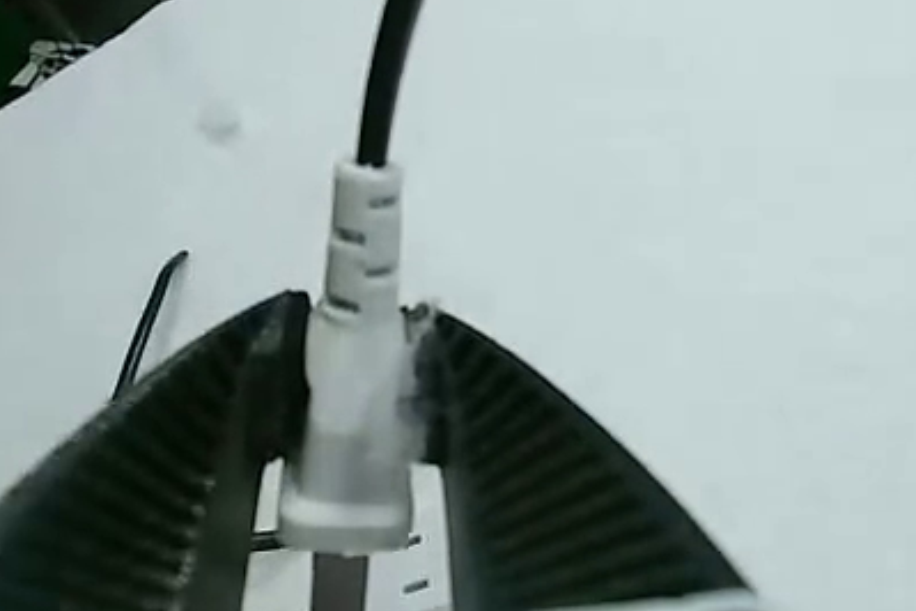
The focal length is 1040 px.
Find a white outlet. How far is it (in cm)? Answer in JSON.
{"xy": [407, 596], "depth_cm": 25.5}
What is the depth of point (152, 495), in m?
0.096
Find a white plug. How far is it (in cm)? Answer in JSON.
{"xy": [347, 483], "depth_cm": 12.4}
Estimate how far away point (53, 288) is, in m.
0.393
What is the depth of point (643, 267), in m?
0.311
